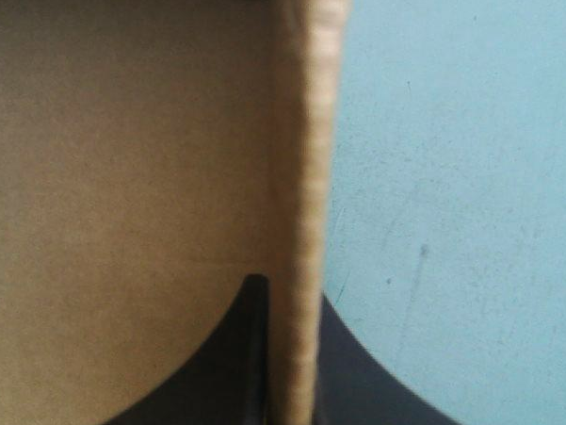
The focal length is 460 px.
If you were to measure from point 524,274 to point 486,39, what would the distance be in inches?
7.97

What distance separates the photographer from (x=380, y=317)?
14.48 inches

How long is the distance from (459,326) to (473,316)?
1.4 centimetres

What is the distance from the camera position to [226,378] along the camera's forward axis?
7.5 cm

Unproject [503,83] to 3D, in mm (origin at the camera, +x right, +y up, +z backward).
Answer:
(188, 111, -399)

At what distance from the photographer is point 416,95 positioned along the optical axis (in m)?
0.396

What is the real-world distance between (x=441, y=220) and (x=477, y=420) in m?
0.148

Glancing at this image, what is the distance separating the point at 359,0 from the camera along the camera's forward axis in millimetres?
412

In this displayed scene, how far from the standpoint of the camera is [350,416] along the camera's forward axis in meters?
0.065

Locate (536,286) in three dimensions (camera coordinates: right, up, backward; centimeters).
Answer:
(19.6, -5.7, -37.2)

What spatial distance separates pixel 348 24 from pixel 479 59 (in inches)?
4.60

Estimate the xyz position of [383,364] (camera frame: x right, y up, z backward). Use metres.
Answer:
(0.076, -0.114, -0.362)

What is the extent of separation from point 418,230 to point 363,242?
0.046 meters

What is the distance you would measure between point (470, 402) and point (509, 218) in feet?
0.473

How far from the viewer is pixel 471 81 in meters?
0.399

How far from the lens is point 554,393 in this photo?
0.360 m

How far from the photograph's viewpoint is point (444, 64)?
40.1cm

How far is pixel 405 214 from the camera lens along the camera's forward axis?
38.0 centimetres
